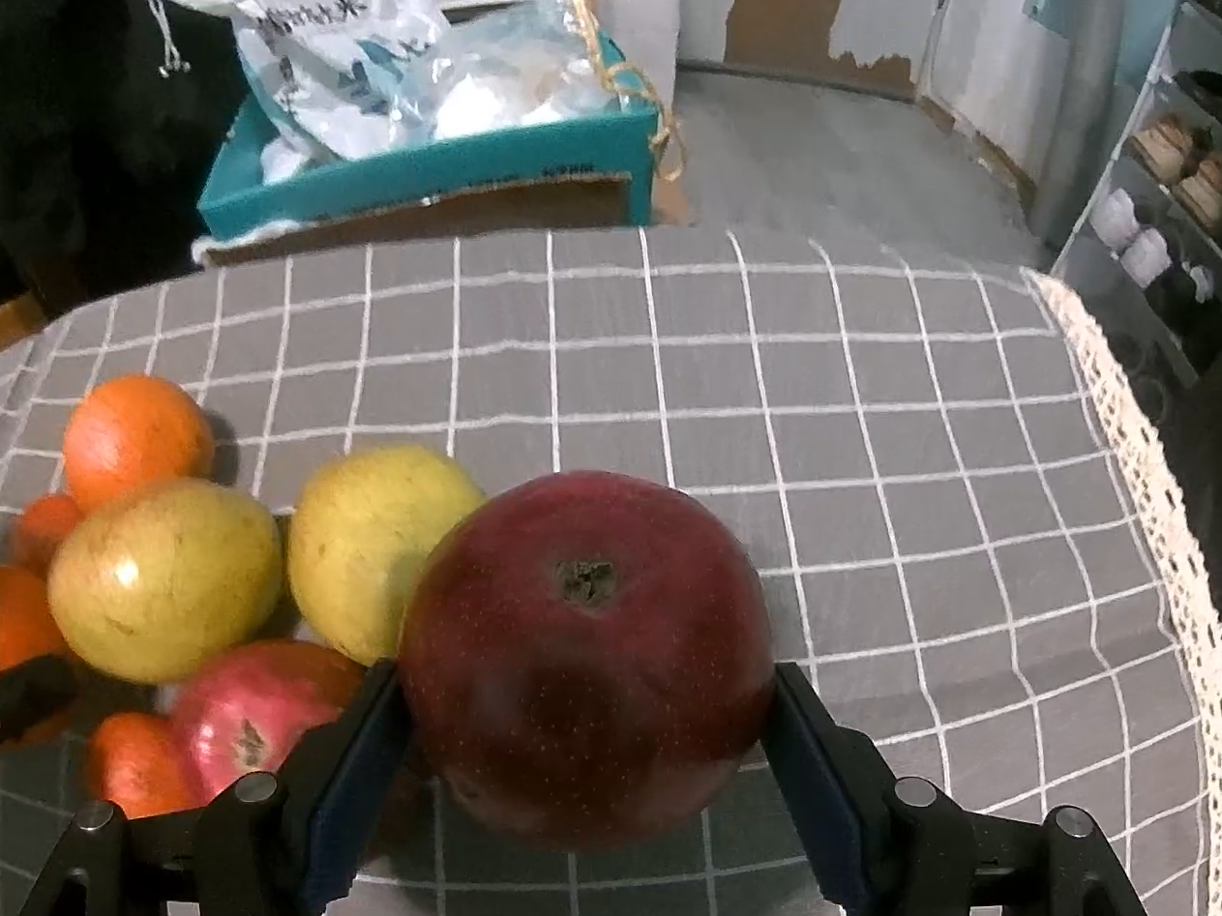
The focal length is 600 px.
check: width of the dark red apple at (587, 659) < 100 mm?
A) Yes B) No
A
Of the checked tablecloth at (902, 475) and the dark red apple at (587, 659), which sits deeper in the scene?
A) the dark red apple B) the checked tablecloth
B
